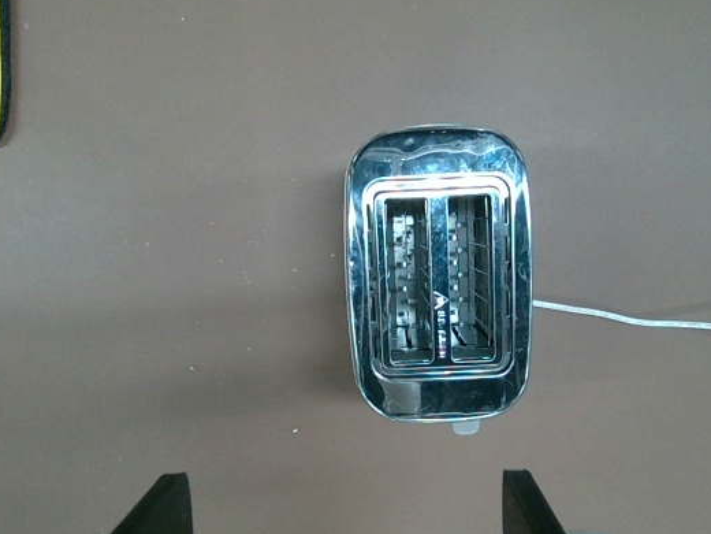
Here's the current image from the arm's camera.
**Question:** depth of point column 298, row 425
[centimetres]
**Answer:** 63.9 cm

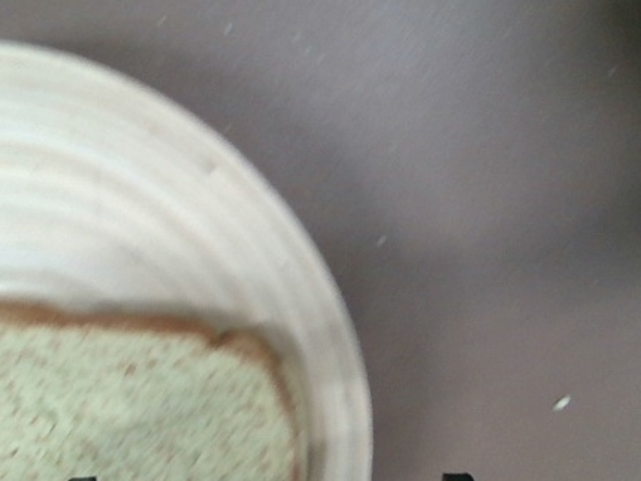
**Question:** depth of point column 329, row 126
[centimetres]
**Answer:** 24.0 cm

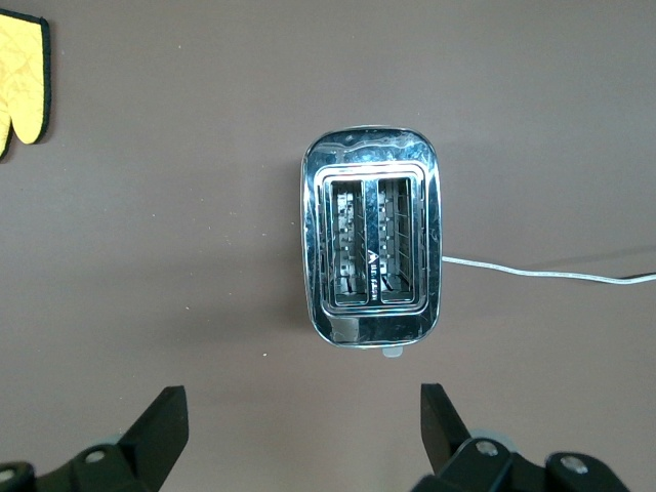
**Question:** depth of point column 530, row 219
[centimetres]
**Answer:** 60.7 cm

